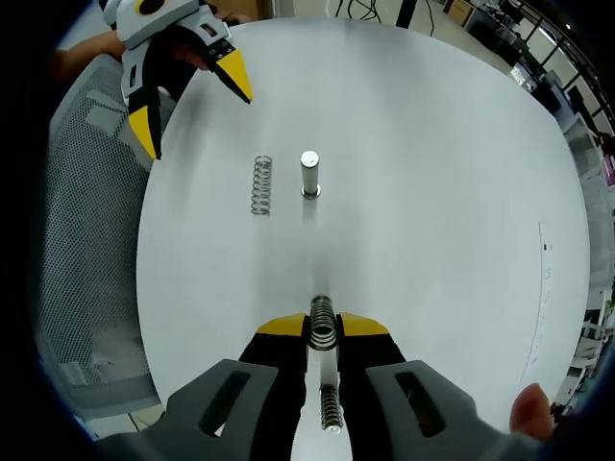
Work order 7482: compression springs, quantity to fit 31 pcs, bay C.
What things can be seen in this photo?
There are metal springs, a shiny metal pin, two grippers with yellow tips, a white table and a grey mesh object beside it.
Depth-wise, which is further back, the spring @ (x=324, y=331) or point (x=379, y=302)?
Point (x=379, y=302)
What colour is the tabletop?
The tabletop is white.
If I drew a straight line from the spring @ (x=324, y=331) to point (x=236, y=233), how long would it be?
10.9 centimeters
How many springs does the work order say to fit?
31 pcs
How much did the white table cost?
The photo doesn't show what the table cost, so I can't tell.
